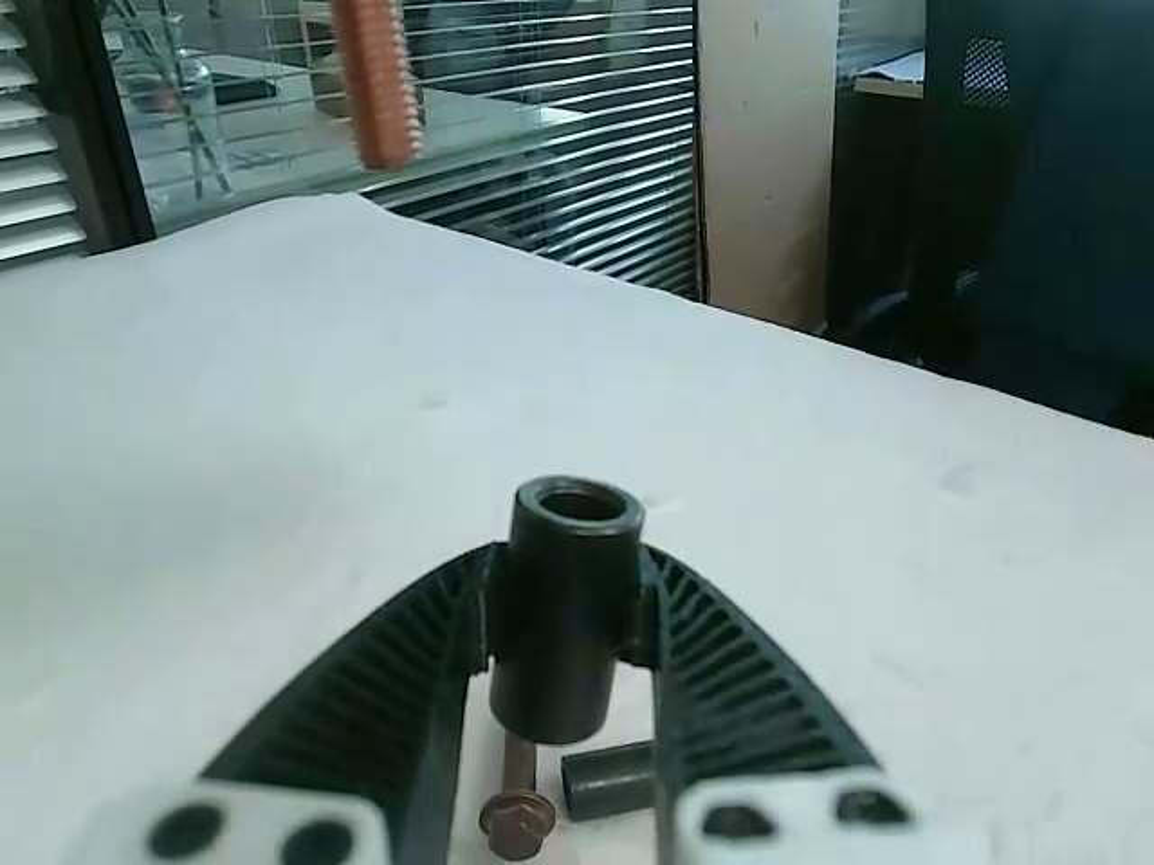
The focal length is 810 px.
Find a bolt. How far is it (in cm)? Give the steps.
Position in the image: (518, 819)
Edge pixels: (496, 793), (554, 811)
Size in the image = √((554 − 496)² + (811 − 793)²) = 61 px
True size ≈ 1.7 cm
Distance from the camera = focal length × true size ÷ size in the image = 810 × 1.7 ÷ 61 = 22.6 cm
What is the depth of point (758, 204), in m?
1.775
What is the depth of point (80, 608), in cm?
31.9
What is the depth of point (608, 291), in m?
0.621
